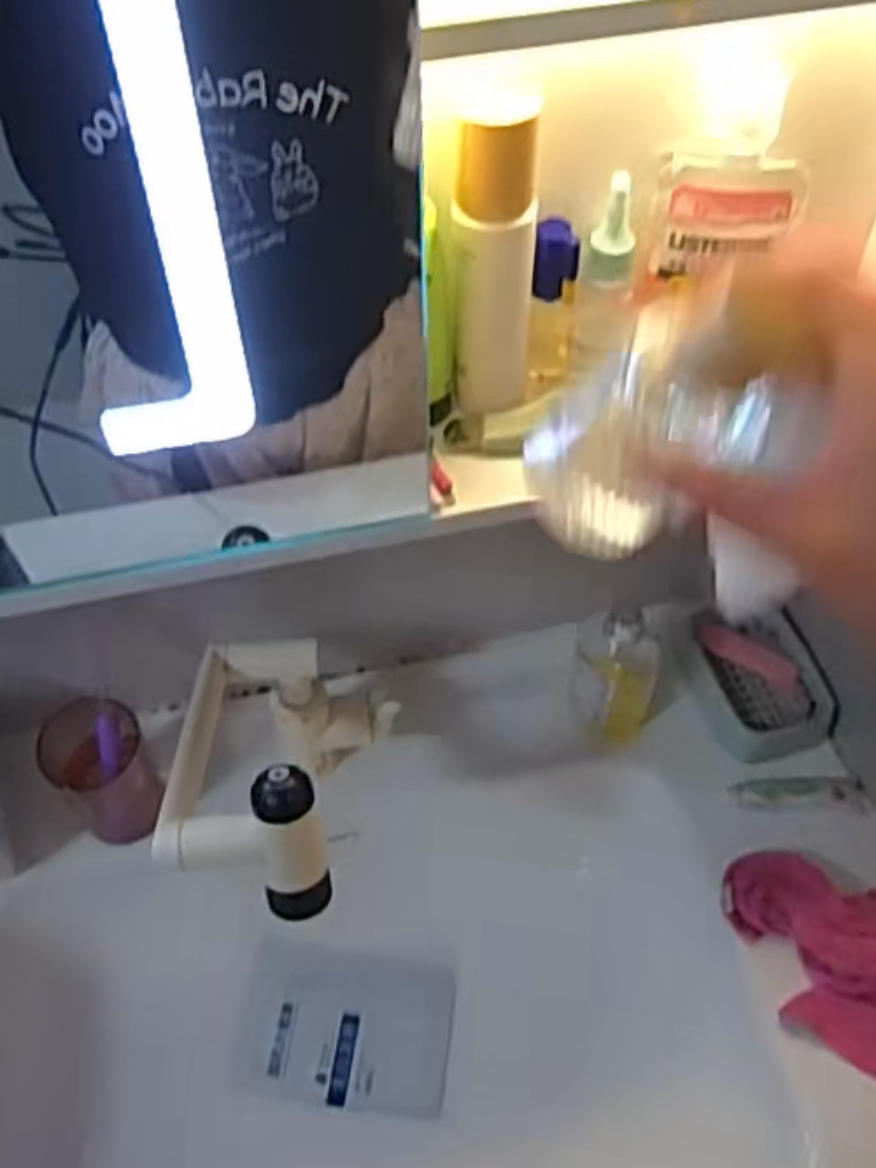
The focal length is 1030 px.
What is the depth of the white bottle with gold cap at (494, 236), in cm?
50.8
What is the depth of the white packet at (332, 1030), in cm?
79.5
